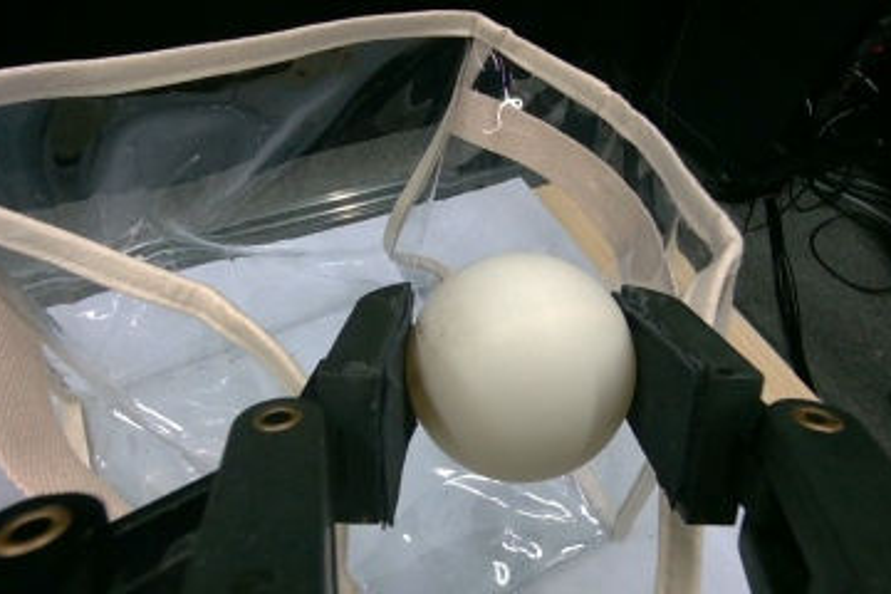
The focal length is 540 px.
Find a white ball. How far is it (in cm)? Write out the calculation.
Pixel: (520, 367)
Opposite edges: (502, 255), (539, 478)
Span in the image = sqrt((539 - 502)^2 + (478 - 255)^2) = 226 px
True span ≈ 3.8 cm
Depth = focal length * true span / span in the image = 540 * 3.8 / 226 = 9.1 cm
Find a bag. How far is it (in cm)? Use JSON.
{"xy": [209, 186], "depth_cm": 24.1}
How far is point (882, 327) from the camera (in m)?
1.261
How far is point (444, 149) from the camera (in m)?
0.298
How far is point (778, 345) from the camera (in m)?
1.204
